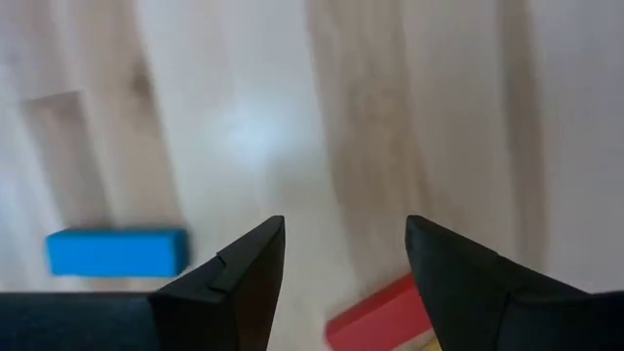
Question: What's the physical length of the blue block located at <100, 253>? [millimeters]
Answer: 75 mm.

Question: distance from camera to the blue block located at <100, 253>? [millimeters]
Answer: 168 mm.

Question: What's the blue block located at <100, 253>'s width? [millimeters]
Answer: 25 mm.

